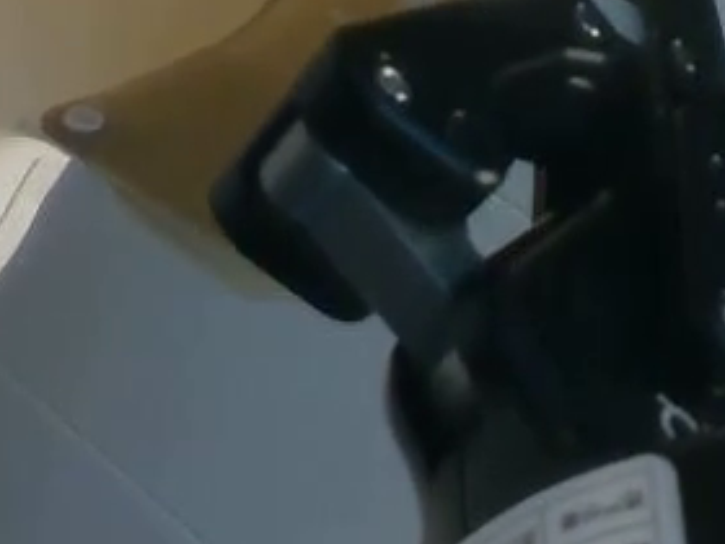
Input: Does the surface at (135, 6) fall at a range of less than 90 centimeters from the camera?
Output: yep
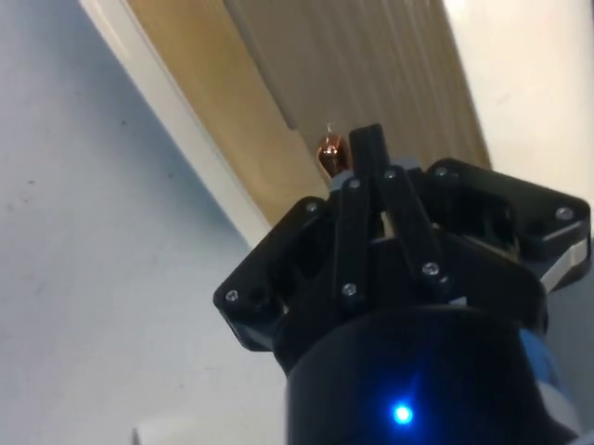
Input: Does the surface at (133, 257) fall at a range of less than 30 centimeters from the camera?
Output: nope
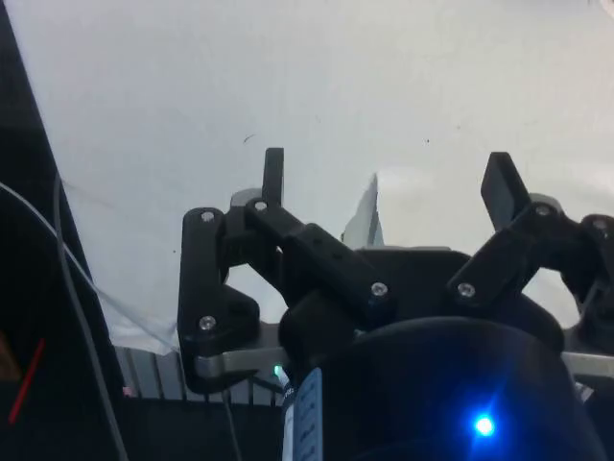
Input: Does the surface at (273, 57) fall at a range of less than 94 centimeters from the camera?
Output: yep
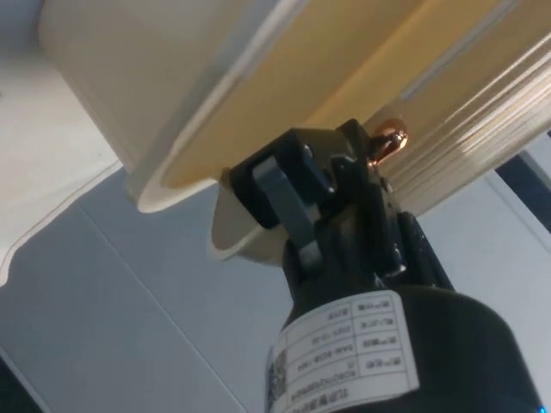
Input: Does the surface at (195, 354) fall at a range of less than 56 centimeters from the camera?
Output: nope
